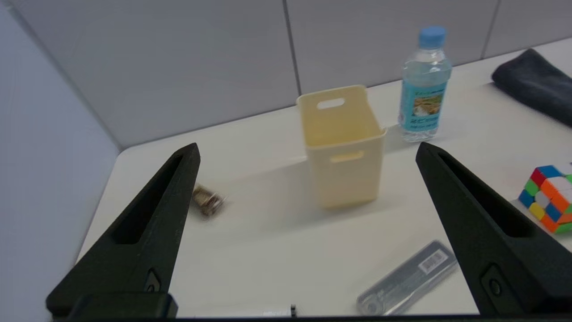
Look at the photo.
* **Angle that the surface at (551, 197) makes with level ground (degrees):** 89°
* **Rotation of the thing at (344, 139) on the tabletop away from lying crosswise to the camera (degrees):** 86°
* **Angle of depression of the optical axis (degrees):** 43°
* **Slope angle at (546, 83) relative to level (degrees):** 13°
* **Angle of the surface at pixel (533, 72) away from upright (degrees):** 57°
